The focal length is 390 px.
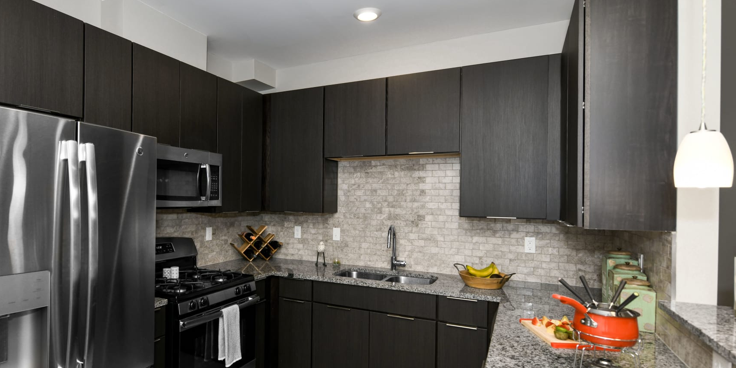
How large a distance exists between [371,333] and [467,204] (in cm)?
114

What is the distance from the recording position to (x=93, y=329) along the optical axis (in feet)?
5.19

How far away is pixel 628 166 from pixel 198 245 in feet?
9.80

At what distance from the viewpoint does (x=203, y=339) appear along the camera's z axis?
2374 mm

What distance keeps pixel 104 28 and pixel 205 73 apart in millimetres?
636

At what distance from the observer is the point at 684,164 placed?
1245mm

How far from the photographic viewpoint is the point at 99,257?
1.62 metres

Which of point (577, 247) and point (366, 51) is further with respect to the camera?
point (366, 51)

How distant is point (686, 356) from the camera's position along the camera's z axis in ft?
4.71

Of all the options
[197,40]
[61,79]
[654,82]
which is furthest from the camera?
[197,40]

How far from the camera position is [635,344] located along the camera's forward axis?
1315 millimetres

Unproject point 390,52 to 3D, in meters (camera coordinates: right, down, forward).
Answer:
(0.19, -1.12, 3.35)

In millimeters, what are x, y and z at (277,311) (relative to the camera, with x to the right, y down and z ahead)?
(-713, 1010, 3076)

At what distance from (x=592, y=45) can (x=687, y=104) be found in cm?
44

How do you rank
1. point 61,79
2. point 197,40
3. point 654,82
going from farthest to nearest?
point 197,40, point 61,79, point 654,82

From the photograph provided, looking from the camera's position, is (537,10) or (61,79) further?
(537,10)

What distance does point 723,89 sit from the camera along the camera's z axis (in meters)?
1.46

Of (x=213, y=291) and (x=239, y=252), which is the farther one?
(x=239, y=252)

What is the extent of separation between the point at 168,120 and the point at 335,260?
174cm

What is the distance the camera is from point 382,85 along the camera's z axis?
302cm

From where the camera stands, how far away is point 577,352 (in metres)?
1.51

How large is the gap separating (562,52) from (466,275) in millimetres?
1546

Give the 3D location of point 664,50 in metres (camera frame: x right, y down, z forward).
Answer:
(1.21, -0.55, 1.60)
